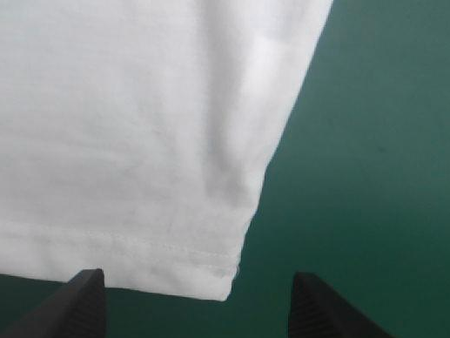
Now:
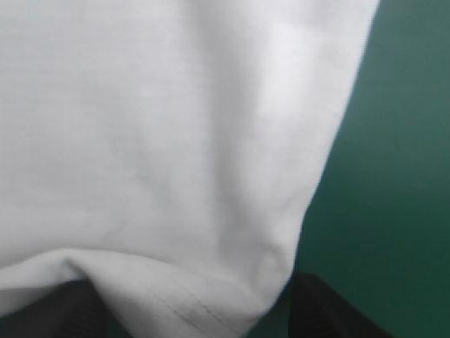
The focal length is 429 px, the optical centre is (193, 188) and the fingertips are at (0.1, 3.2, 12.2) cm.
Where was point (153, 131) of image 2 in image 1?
[169, 100]
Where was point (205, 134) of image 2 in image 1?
[204, 105]
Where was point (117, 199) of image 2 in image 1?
[137, 146]
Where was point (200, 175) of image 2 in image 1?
[197, 134]
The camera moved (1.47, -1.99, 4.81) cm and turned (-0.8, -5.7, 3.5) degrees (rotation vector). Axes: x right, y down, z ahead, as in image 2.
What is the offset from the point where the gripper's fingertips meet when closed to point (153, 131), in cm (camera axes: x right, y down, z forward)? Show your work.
Match in image 1: (169, 100)
Lens distortion: small
Without the rotation = (169, 100) rotated by (0.8, 5.7, -3.5) degrees = (206, 94)
Disparity in x = 206 − 153 = 53 px
Pixels from centre = 206 − 193 = 13 px
Depth = (focal length × move right − pixels from centre × move ahead) ÷ disparity = (429 × 1.47 − 13 × 4.81) ÷ 53 = (630.63 − 62.53) ÷ 53 = 568.1 ÷ 53 = 10.7 cm
Right of the camera = (x − centre x) × depth ÷ focal length = (153 − 193) × 10.7 ÷ 429 = -1.0 cm
Down from the camera = (y − centre y) × depth ÷ focal length = (131 − 188) × 10.7 ÷ 429 = -1.4 cm
Offset = (right, down, depth) − fingertips = (-1.0, -1.4, 10.7) − (0.1, 3.2, 12.2) = (-1.1, -4.6, -1.5) cm
Between the fingers? no
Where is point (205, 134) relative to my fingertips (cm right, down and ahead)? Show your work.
Match in image 1: (204, 105)
Lens distortion: small
Without the rotation = (204, 105) rotated by (0.8, 5.7, -3.5) degrees = (242, 96)
Disparity in y = 96 − 134 = -38 px
Pixels from centre = 96 − 188 = -92 px
Depth = (focal length × move down − pixels from centre × move ahead) ÷ disparity = (429 × (-1.99) − (-92) × 4.81) ÷ (-38) = (-853.71 − (-442.52)) ÷ (-38) = -411.19 ÷ (-38) = 10.8 cm
Right of the camera = (x − centre x) × depth ÷ focal length = (205 − 193) × 10.8 ÷ 429 = 0.3 cm
Down from the camera = (y − centre y) × depth ÷ focal length = (134 − 188) × 10.8 ÷ 429 = -1.4 cm
Offset = (right, down, depth) − fingertips = (0.3, -1.4, 10.8) − (0.1, 3.2, 12.2) = (0.2, -4.6, -1.4) cm
Between the fingers? no
